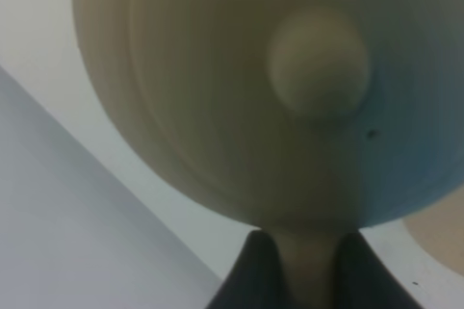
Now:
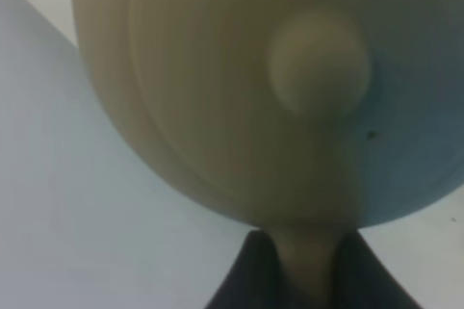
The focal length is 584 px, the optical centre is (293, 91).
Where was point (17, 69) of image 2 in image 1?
out of view
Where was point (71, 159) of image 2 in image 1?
out of view
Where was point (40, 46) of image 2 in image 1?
out of view
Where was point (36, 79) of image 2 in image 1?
out of view
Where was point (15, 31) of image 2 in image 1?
out of view
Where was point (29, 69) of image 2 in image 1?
out of view
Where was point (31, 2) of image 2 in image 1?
out of view
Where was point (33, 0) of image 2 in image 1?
out of view
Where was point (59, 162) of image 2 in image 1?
out of view
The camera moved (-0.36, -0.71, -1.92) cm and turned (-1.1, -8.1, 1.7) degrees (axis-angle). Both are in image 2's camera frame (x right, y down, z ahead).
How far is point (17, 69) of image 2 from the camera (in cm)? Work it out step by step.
In image 1: out of view, so can't triangulate
Estimated depth ≈ 32.9 cm
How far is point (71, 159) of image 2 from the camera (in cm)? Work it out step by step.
In image 1: out of view, so can't triangulate
Estimated depth ≈ 36.1 cm
